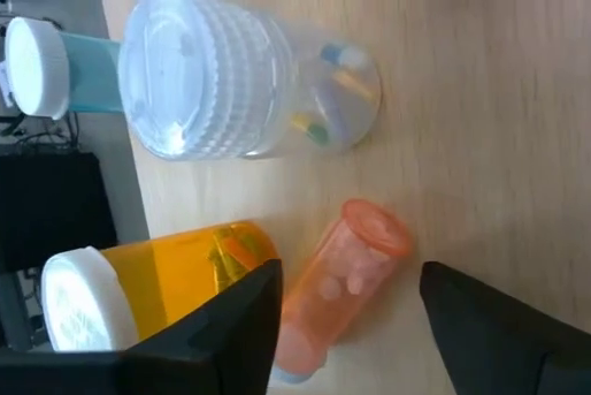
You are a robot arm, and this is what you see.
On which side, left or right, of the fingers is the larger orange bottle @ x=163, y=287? Confirmed: left.
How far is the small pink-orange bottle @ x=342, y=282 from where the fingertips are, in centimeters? About 0.5 centimeters straight-line.
